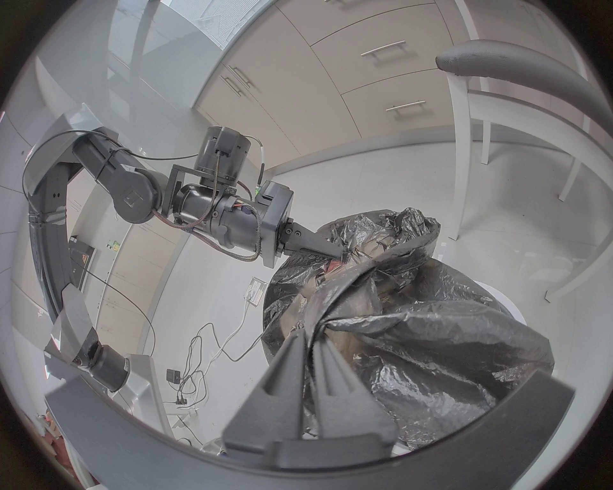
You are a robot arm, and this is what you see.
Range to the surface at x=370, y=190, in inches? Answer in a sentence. The surface at x=370, y=190 appears at a camera distance of 25.2 inches.
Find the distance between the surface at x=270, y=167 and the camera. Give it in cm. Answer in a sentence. The camera is separated from the surface at x=270, y=167 by 109.8 centimeters.
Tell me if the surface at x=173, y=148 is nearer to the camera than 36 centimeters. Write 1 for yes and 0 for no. 0
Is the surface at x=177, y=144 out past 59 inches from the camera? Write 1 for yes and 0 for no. 0
